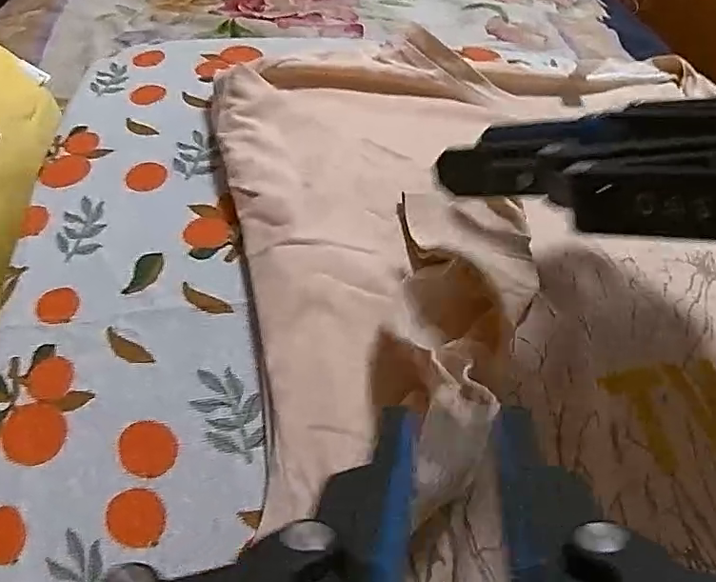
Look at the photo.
### How far is the orange-patterned cloth at (119, 329) from where the picture was taken in centimeters? Roughly is fine.
20 cm

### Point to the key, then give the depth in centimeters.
not in frame

### In this picture, how far from the camera is the peach T-shirt at (338, 214) in centimeters? Roughly is fine.
24 cm

### Distance of the spot at (226, 116) from the lens in centimeters? Roughly is fine.
26 cm

### How much more distant than the spot at (146, 291) is the spot at (500, 5) in centimeters? Roughly is fine.
89 cm

